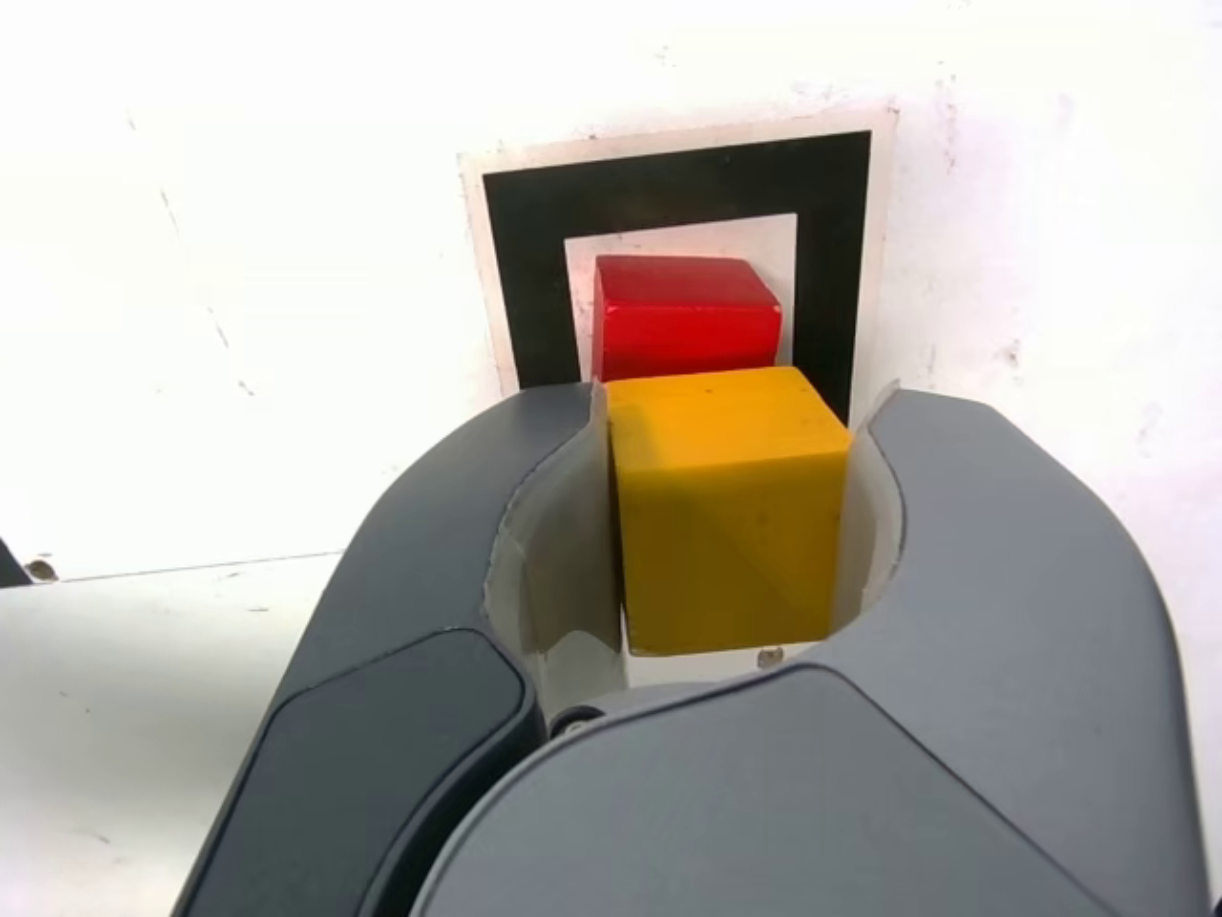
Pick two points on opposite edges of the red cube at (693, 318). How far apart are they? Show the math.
Physical span ≈ 4.2 cm
Edge pixels: (594, 318), (781, 318)
Span in pixels = 781 − 594 = 187 px
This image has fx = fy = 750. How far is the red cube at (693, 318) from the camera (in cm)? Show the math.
Distance = focal length × physical span / span in pixels = 750 × 4.2 / 187 = 16.8 cm
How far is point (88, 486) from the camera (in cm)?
22.5
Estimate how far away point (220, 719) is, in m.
0.28
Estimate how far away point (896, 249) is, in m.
0.20
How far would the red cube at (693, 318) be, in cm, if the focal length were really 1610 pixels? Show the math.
Distance = focal length × physical span / span in pixels = 1610 × 4.2 / 187 = 36.2 cm
